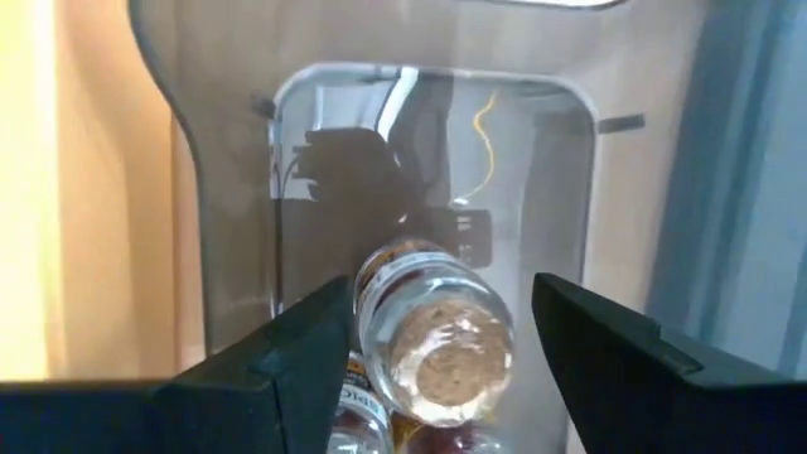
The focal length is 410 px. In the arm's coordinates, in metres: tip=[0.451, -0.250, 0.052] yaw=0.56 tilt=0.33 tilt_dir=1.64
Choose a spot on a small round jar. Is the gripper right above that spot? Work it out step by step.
Small round jar: at (433, 339)
Going straight down, the gripper lands at: (442, 297)
Gap right in the image: about -0.005 m
Gap up in the image: about -0.008 m
Image right, in the arm's axes = (cos(yaw), sin(yaw)) = (cos(0.56), sin(0.56)) = (0.847, 0.531)
Image up, in the arm's axes = (-sin(yaw), cos(yaw)) = (-0.531, 0.847)
Move = gap right * image right + gap up * image up = -0.005 * (0.847, 0.531) + (-0.008) * (-0.531, 0.847) = (0.000, -0.009) m
Target = tip + move = (0.451, -0.250) + (0.000, -0.009) = (0.451, -0.259) m
Distance to move = sqrt(0.000^2 + (-0.009)^2) = 0.009 m
Lined up (within 0.02 m)? 0.009 < 0.02, so yes
